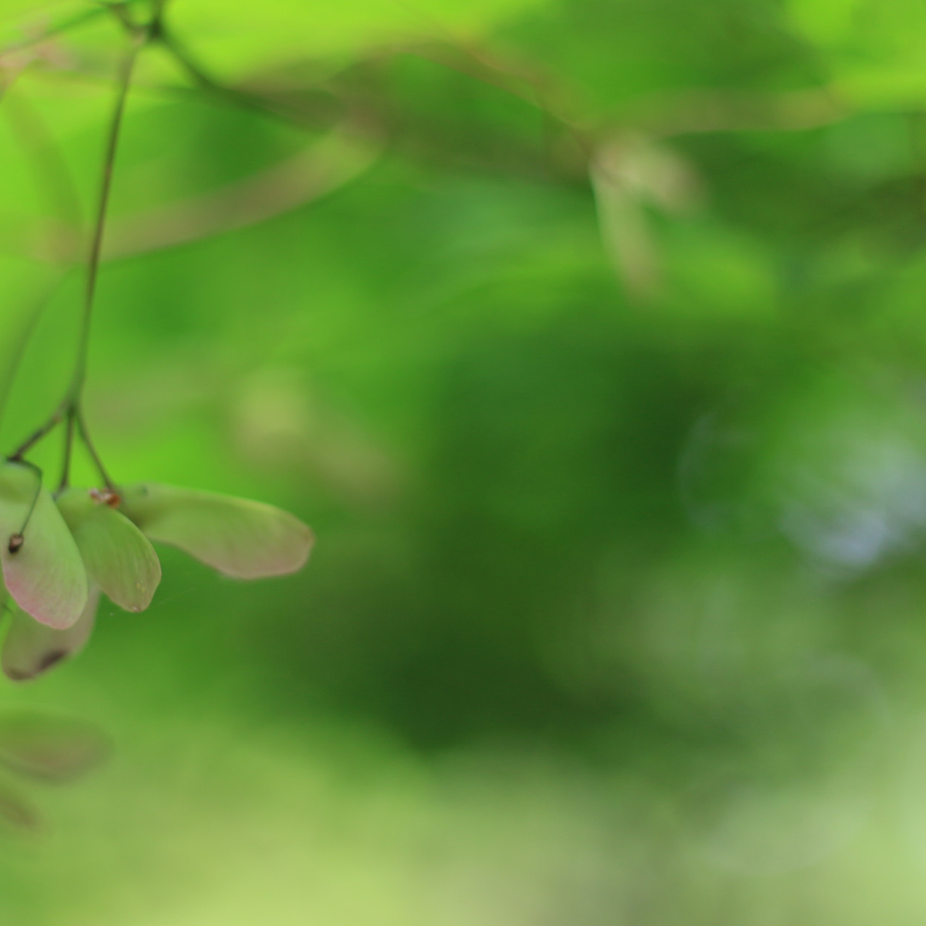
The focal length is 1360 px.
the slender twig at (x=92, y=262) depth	125 mm
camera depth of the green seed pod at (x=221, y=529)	118 mm
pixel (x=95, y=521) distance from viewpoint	113 mm
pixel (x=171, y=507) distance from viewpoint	120 mm
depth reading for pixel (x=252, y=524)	118 mm
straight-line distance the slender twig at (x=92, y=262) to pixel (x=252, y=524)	29 mm
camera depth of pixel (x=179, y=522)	119 mm
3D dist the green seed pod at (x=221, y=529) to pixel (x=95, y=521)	11 mm
